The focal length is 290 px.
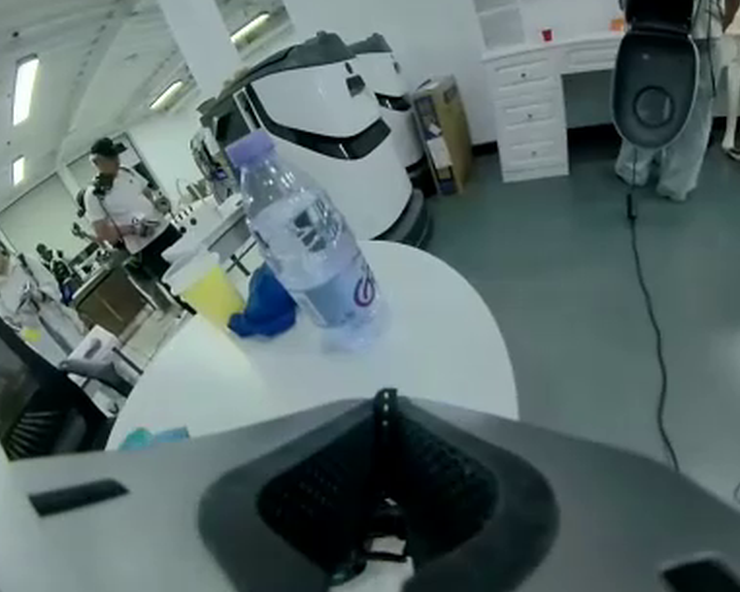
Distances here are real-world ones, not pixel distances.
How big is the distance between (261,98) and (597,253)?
1.46m

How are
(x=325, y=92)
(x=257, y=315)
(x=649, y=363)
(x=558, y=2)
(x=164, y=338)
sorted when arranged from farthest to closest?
(x=164, y=338) → (x=558, y=2) → (x=325, y=92) → (x=649, y=363) → (x=257, y=315)

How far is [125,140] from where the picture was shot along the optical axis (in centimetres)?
381.0

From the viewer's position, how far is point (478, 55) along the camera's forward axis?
1438 mm

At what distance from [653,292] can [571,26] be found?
5.395 feet

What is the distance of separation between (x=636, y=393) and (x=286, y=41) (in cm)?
568.4

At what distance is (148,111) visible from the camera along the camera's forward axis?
155.41 inches

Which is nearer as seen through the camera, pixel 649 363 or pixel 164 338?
pixel 649 363

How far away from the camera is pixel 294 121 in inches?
36.74

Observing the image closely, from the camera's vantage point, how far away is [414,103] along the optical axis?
1.34 m

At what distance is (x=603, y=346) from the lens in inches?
30.63

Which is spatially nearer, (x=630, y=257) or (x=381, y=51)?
(x=630, y=257)

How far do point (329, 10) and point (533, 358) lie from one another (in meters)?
2.47

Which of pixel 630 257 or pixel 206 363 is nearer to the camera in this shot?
pixel 206 363

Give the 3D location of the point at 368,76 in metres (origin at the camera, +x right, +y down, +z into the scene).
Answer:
(-0.024, -1.173, 1.306)

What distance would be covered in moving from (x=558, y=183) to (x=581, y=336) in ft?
3.38

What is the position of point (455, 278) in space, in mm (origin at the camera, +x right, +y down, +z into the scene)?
(85, -16, 284)

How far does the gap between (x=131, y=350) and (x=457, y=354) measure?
11.522 feet

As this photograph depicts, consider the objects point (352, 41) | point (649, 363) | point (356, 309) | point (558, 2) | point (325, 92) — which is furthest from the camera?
point (352, 41)

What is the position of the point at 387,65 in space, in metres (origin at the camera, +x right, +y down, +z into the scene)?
(0.089, -1.355, 1.399)

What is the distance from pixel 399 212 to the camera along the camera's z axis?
50.31 inches

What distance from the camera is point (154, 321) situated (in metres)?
2.83

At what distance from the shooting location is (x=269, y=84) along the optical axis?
0.85 m
